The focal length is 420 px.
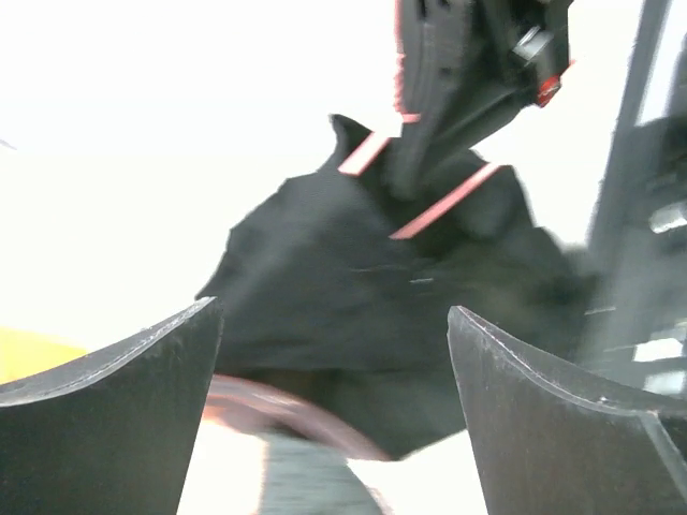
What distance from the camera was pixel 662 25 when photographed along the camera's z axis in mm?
452

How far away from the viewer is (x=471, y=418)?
117 millimetres

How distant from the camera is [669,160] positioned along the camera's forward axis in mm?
407

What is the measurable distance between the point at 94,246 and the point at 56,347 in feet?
0.652

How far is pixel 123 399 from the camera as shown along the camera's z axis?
8.9cm

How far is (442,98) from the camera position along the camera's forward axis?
0.196m

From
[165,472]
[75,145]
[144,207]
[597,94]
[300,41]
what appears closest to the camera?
[165,472]

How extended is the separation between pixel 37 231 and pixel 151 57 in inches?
12.93

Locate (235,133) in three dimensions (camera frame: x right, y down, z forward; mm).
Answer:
(-153, -179, 580)

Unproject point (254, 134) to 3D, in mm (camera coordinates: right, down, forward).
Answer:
(-124, -174, 570)

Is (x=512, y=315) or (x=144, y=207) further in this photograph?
(x=144, y=207)

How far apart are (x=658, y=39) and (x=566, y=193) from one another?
20.3 centimetres

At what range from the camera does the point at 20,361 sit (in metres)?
0.387

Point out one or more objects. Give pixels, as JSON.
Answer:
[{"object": "skirt", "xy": [365, 278]}]

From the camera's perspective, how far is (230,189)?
556 mm

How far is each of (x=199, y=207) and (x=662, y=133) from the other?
21.19 inches

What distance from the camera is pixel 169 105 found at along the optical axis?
0.633 metres

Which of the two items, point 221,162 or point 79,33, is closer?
point 221,162
